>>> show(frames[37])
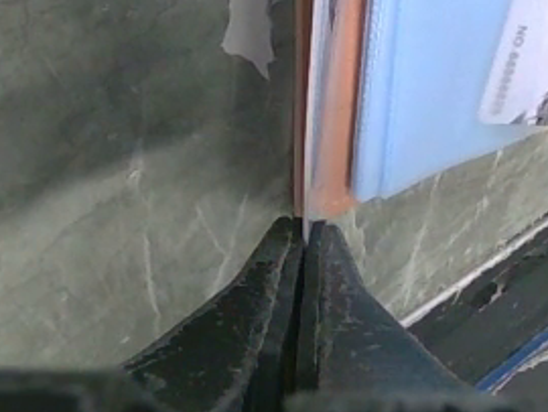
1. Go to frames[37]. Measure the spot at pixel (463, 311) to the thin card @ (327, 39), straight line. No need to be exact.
131 mm
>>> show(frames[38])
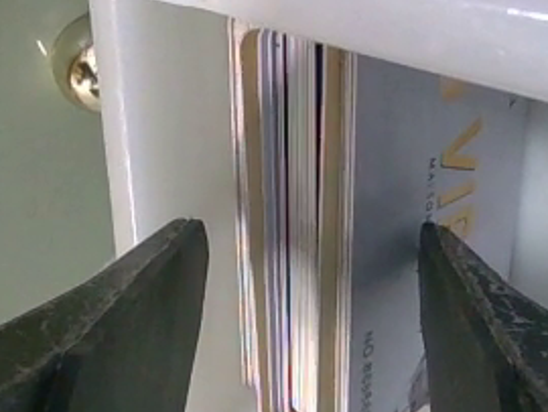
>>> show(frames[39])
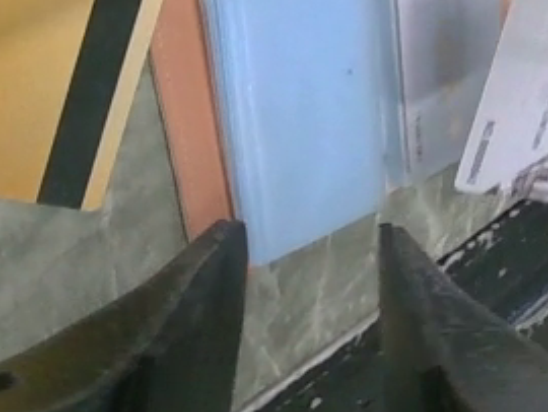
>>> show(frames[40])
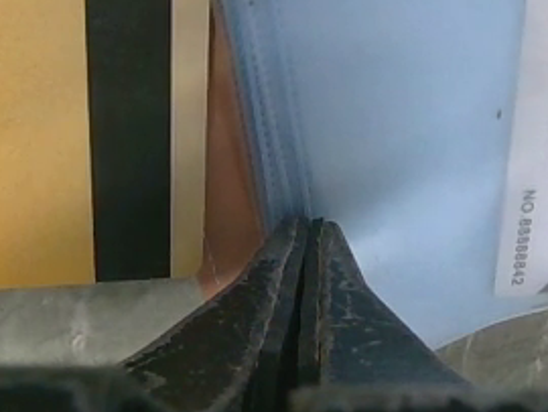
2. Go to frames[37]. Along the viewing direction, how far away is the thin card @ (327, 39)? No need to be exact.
166 mm
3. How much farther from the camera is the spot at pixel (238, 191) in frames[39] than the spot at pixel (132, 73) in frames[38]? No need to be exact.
107 mm
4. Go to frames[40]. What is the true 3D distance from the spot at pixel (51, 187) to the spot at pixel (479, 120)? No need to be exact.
76 mm
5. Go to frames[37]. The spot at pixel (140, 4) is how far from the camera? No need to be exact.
145 mm
